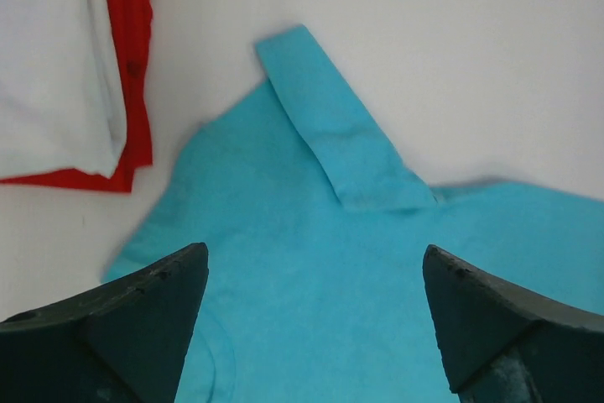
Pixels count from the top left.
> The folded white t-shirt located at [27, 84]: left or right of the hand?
left
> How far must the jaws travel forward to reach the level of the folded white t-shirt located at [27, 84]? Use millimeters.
110
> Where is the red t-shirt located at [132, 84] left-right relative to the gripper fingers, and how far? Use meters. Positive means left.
+0.135
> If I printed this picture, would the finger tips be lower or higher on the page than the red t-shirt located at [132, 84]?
lower
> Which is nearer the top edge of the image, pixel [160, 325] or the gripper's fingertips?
the gripper's fingertips
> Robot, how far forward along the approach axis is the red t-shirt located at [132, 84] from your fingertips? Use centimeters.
15.7
